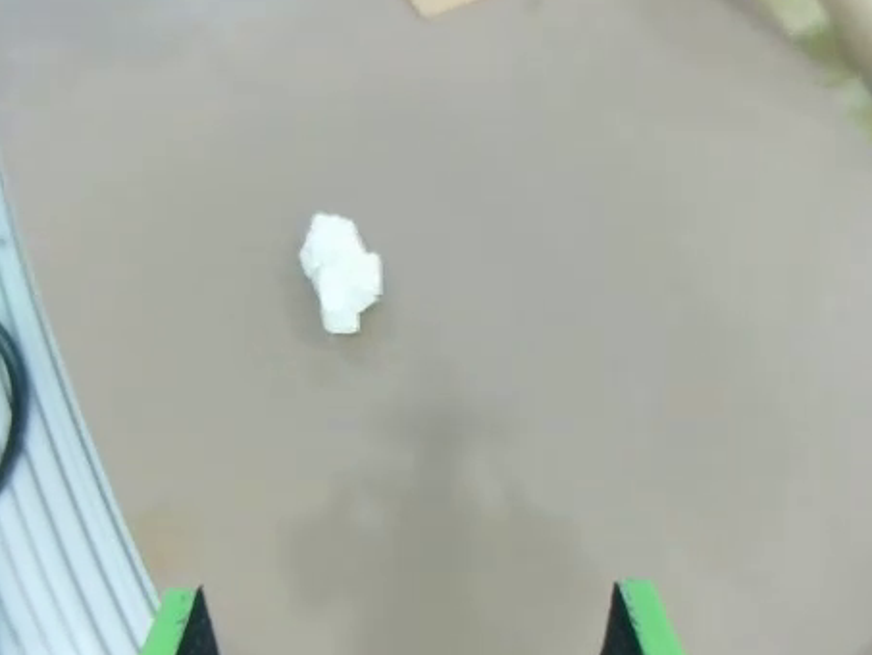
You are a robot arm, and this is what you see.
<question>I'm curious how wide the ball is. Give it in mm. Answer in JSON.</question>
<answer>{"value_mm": 44}</answer>
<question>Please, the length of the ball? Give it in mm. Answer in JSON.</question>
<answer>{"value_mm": 69}</answer>
